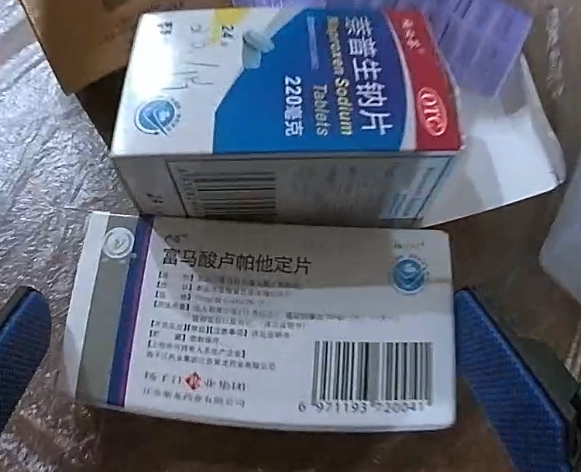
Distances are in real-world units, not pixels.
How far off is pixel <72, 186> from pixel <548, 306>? 14.7cm.
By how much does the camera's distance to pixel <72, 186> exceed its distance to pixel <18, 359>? 4.8cm.
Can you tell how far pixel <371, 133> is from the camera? 9.3cm.
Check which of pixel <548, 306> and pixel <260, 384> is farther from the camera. Pixel <548, 306>.
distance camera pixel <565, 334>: 12.2cm.
